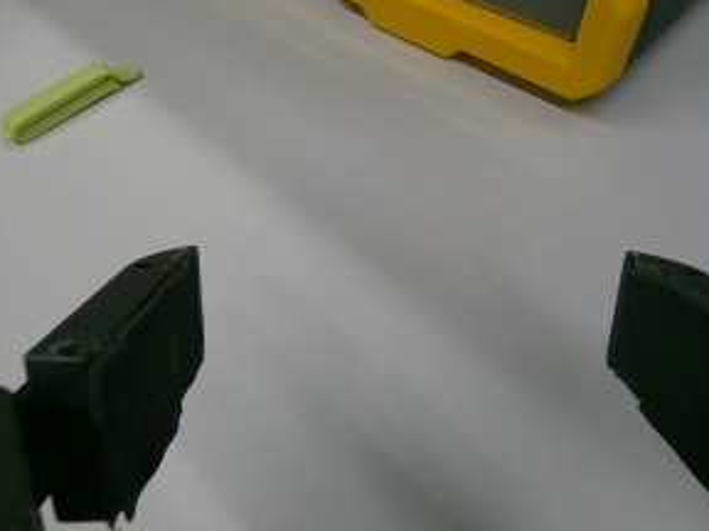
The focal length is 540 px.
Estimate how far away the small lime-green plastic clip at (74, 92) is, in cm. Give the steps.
Real span ≈ 6.2 cm
Edges: (3, 134), (121, 66)
Span in the image = √((121 - 3)² + (134 - 66)²) = 136 px
Depth = focal length × real span / span in the image = 540 × 6.2 / 136 = 24.6 cm
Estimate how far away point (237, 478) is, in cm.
14.9
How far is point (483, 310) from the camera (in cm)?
17.6
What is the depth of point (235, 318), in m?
0.181
